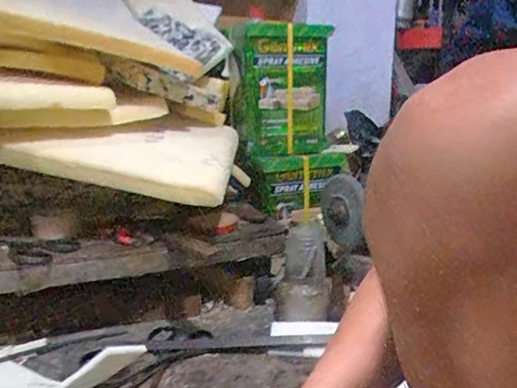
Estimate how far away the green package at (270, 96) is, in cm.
138.1
